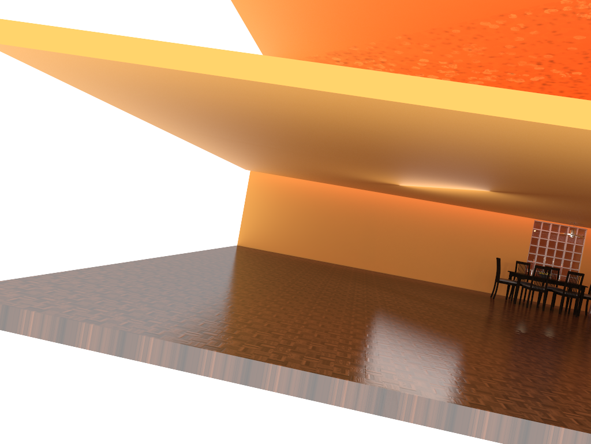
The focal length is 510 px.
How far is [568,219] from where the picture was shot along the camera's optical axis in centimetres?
934

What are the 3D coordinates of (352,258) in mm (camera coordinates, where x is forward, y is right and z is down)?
(11463, 1273, 808)

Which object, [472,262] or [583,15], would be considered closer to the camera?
[583,15]

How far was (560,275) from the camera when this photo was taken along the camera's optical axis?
9.86 m

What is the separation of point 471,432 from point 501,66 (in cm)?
783

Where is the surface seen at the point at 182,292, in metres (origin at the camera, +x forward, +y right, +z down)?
(4.99, -1.10, 0.68)

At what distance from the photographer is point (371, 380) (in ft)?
10.5

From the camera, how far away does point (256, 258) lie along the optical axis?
9.64m

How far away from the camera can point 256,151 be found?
726 centimetres

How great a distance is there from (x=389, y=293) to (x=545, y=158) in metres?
4.21

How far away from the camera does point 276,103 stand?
147 inches

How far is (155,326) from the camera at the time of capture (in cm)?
355

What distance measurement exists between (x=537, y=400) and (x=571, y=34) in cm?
606

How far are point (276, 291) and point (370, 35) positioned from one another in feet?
16.7

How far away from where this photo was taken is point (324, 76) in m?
3.15

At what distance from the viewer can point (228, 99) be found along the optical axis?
3.91 meters

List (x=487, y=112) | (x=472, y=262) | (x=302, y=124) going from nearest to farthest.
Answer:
(x=487, y=112) → (x=302, y=124) → (x=472, y=262)

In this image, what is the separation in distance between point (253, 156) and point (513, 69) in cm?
504

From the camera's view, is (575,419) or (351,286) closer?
(575,419)

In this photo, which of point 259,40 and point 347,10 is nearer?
point 347,10

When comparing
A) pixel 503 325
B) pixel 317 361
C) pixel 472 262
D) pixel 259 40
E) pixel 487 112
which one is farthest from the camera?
pixel 472 262

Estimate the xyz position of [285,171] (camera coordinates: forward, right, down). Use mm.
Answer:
(9951, -196, -971)

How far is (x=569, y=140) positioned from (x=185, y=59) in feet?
8.23
